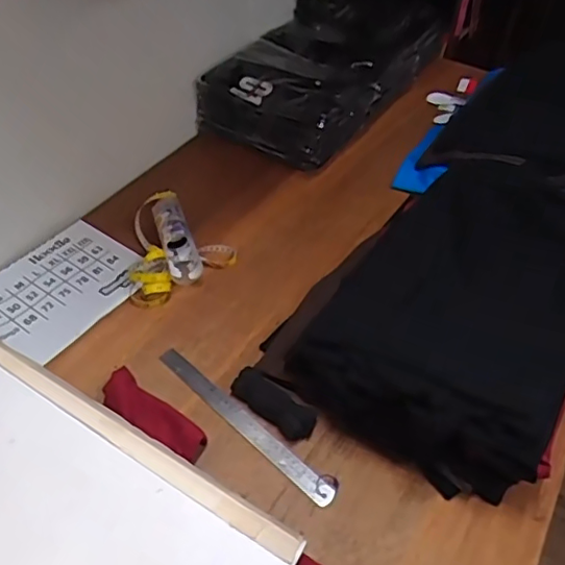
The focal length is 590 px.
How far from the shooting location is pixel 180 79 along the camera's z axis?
1235 millimetres

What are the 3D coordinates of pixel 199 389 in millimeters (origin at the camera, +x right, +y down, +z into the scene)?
(-120, 155, 860)

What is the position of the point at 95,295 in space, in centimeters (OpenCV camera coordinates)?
(-30.6, 2.1, 96.9)

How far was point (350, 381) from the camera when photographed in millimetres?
750

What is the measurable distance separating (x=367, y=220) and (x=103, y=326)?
0.51 meters

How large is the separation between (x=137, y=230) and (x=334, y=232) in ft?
1.17

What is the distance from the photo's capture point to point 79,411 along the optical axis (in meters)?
0.63

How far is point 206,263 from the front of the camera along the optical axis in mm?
1023

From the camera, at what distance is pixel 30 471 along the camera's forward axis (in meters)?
0.58

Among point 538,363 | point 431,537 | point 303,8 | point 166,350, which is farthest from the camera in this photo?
point 303,8

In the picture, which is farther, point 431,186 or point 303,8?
point 303,8

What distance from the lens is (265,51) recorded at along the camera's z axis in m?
1.31

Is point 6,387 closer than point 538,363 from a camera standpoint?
Yes

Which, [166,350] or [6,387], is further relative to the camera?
[166,350]

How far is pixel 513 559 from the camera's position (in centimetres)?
71.7

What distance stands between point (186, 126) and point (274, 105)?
0.22 metres

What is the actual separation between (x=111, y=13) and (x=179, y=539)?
979 millimetres

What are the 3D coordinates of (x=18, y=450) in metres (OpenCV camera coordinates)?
(-0.267, 0.170, 0.599)

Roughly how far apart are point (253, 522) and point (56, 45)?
945mm

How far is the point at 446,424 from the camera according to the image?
2.349ft

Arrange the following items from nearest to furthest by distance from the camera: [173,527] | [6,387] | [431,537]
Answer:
[173,527] < [6,387] < [431,537]

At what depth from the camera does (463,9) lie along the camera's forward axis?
1.58 meters

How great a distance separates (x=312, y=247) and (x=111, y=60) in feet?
1.85
